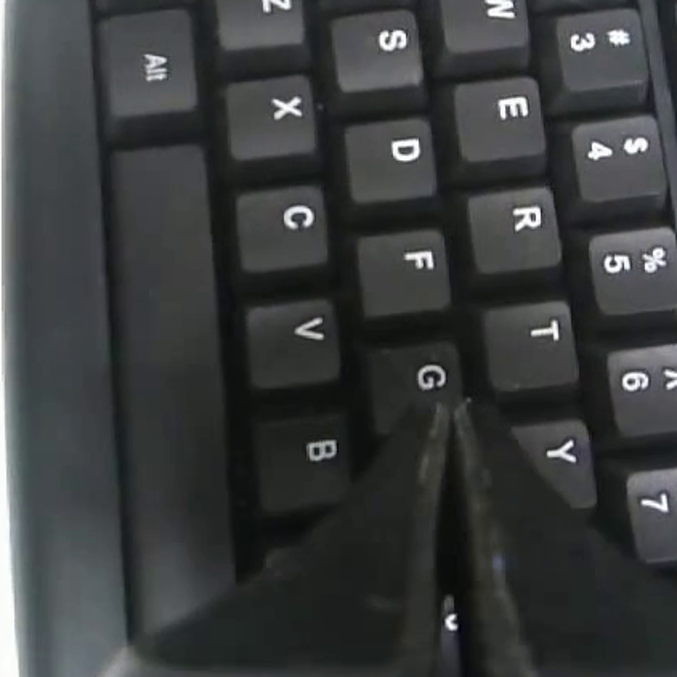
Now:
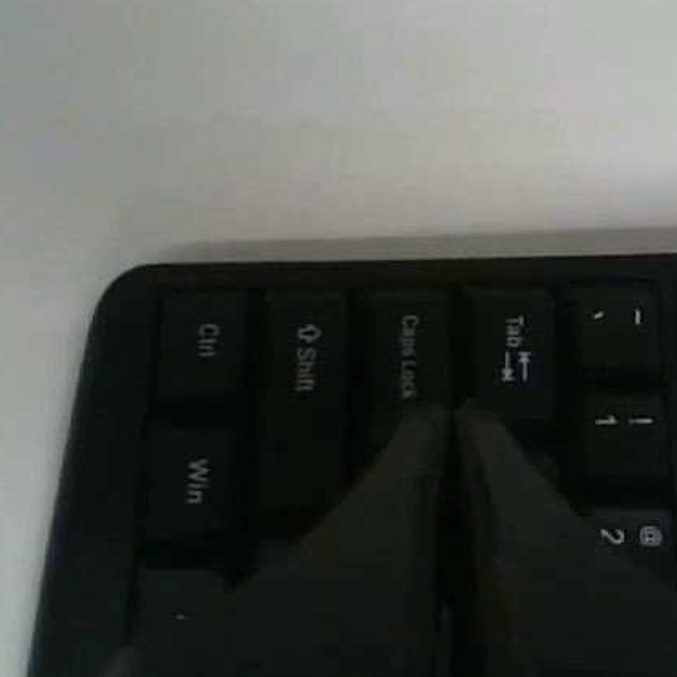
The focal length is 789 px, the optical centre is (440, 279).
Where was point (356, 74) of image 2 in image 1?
out of view
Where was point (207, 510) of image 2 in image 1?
out of view
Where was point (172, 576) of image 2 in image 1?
[132, 28]
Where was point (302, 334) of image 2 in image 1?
out of view
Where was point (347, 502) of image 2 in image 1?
on the gripper
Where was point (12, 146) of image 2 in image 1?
out of view
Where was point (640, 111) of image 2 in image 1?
out of view
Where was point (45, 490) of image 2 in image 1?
out of view
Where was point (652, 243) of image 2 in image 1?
out of view
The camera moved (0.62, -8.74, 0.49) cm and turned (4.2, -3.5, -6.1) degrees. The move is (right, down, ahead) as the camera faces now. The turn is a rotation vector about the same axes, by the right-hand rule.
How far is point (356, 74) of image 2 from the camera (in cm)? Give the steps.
Match in image 1: out of view, so can't triangulate
Depth by eye ≈ 17.5 cm
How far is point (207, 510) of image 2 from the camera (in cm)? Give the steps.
Match in image 1: out of view, so can't triangulate
Depth by eye ≈ 13.7 cm
